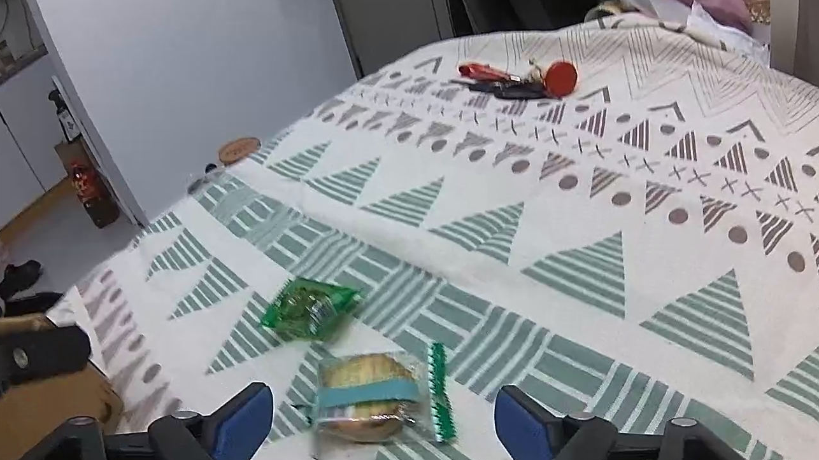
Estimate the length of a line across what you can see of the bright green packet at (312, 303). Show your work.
Actual size ≈ 3.8 cm
Opposite edges: (305, 338), (317, 281)
Size in pixels = √((317 - 305)² + (338 - 281)²) = 58 px
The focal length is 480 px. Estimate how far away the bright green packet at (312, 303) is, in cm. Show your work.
Distance = focal length · actual size / size in pixels = 480 · 3.8 / 58 = 31.4 cm
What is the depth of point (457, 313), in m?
0.286
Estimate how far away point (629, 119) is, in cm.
39.2
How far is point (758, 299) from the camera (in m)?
0.214
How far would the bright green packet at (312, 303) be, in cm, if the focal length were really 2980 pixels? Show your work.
Distance = focal length · actual size / size in pixels = 2980 · 3.8 / 58 = 195.2 cm
